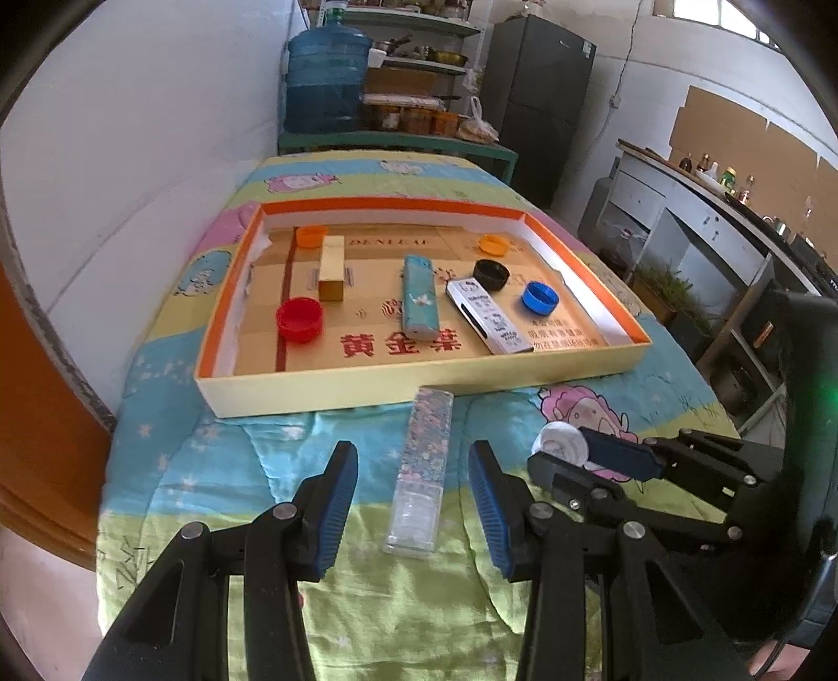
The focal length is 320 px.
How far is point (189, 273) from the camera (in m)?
0.232
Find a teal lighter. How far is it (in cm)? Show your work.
Location: (420, 318)
Endpoints: (403, 297), (436, 297)
Apparent size = 436 - 403 = 33 px
Real size ~ 2.3 cm
Distance from the camera = focal length * real size / apparent size = 320 * 2.3 / 33 = 22.3 cm
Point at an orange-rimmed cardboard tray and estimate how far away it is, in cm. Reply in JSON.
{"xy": [268, 362], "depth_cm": 17.8}
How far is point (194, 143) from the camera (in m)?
0.226
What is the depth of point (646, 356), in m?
0.246
